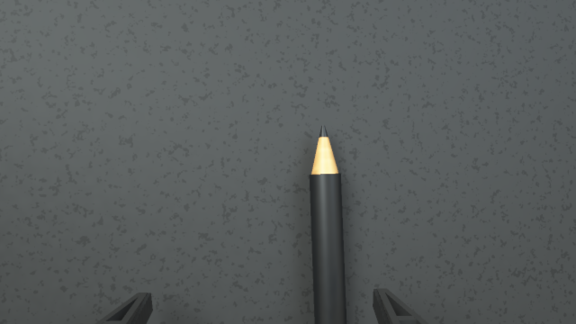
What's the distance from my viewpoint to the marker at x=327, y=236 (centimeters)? roughly 18.0cm
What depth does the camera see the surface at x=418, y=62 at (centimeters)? roughly 20.6cm
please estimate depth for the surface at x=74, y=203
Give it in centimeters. roughly 17.8cm
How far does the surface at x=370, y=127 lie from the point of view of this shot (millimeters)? roughly 200mm
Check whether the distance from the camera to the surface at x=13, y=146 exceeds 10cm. yes
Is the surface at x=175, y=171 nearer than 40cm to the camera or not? yes
